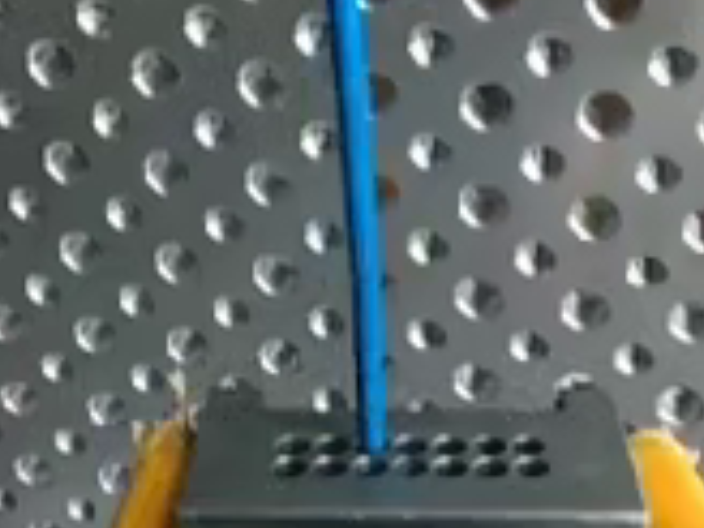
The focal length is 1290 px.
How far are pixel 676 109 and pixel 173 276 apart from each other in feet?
0.341

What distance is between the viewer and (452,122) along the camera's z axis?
227 mm

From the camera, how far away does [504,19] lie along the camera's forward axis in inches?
8.47

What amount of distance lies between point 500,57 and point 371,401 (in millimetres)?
113

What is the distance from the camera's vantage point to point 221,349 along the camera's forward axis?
0.266 metres

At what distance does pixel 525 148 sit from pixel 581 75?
17 millimetres

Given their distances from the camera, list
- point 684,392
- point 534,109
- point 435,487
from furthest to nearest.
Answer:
point 684,392, point 534,109, point 435,487

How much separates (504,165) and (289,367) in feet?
0.219

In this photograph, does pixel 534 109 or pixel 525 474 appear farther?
pixel 534 109

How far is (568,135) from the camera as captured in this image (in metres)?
0.223

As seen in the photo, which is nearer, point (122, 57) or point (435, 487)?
point (435, 487)

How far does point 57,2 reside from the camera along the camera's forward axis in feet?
0.761

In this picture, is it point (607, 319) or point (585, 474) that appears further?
point (607, 319)

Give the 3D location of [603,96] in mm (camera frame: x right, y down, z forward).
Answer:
(43, -29, 221)

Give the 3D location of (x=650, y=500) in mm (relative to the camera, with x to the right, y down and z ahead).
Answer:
(28, 22, 120)

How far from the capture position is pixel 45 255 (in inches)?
10.36

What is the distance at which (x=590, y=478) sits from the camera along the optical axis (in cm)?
11.4

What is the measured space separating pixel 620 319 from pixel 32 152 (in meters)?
0.117

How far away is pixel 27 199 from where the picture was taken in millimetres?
261

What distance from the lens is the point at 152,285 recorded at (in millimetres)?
261

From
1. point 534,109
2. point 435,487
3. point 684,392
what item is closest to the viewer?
point 435,487

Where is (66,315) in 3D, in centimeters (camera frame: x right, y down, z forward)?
(-5.9, 1.1, 27.0)
